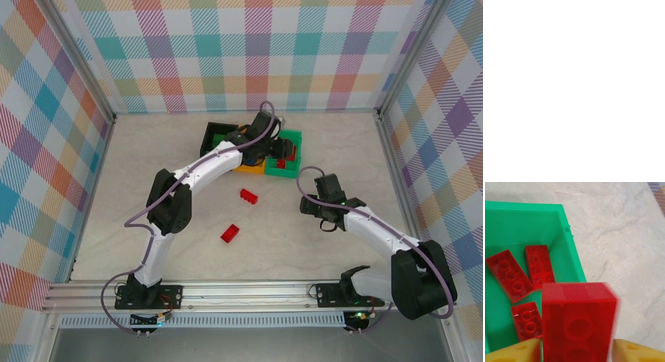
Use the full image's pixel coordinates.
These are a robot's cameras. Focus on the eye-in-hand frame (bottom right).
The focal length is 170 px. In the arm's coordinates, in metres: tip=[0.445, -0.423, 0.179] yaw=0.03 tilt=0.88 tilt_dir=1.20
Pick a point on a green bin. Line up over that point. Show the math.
Green bin: pixel (506, 205)
Where the gripper would land: (576, 348)
Offset right in the picture ≈ -0.049 m
Offset up in the picture ≈ 0.140 m
Picture right, in the arm's axes = (cos(yaw), sin(yaw)) = (cos(0.03), sin(0.03)) = (1.000, 0.030)
Picture up, in the arm's axes = (-sin(yaw), cos(yaw)) = (-0.030, 1.000)
Move = offset right × picture right + offset up × picture up = -0.049 × (1.000, 0.030) + 0.140 × (-0.030, 1.000) = (-0.053, 0.139) m
Target = tip + move = (0.445, -0.423) + (-0.053, 0.139) = (0.392, -0.284) m
Distance to move = √((-0.053)² + 0.139²) = 0.149 m
Already lined up (within 0.02 m)? 0.149 ≥ 0.02, so no
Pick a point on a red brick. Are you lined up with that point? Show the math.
Red brick: pixel (578, 318)
Where the gripper would land: (576, 348)
Offset right in the picture ≈ -0.008 m
Offset up in the picture ≈ 0.013 m
Picture right, in the arm's axes = (cos(yaw), sin(yaw)) = (cos(0.03), sin(0.03)) = (1.000, 0.030)
Picture up, in the arm's axes = (-sin(yaw), cos(yaw)) = (-0.030, 1.000)
Move = offset right × picture right + offset up × picture up = -0.008 × (1.000, 0.030) + 0.013 × (-0.030, 1.000) = (-0.008, 0.013) m
Target = tip + move = (0.445, -0.423) + (-0.008, 0.013) = (0.437, -0.410) m
Distance to move = √((-0.008)² + 0.013²) = 0.015 m
Lined up (within 0.02 m)? 0.015 < 0.02, so yes
